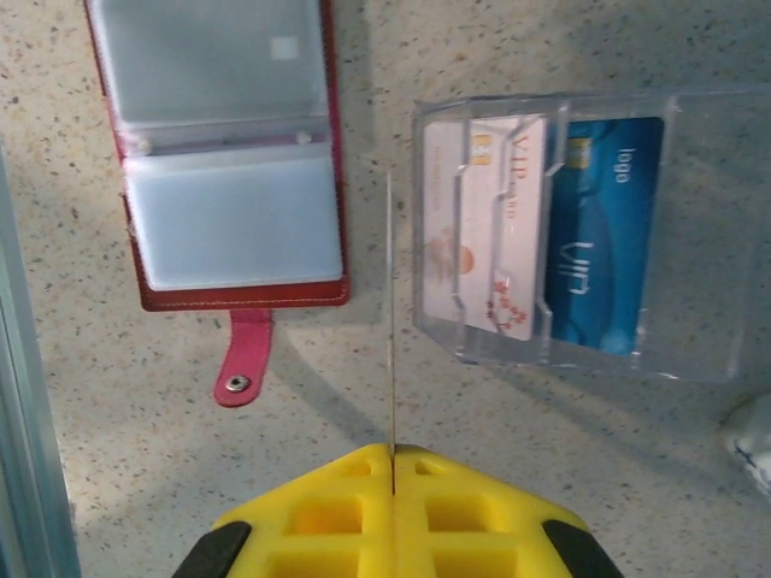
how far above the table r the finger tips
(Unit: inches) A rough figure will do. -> about 6in
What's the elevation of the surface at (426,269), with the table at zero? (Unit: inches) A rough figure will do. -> about 0in
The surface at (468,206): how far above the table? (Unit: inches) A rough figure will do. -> about 1in
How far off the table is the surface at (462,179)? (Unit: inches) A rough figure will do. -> about 1in
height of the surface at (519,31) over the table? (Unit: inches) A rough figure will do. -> about 0in
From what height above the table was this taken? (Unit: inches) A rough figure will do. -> about 9in
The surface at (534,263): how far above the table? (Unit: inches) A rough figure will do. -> about 2in
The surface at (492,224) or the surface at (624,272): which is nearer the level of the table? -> the surface at (492,224)
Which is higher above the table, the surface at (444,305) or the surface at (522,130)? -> the surface at (522,130)
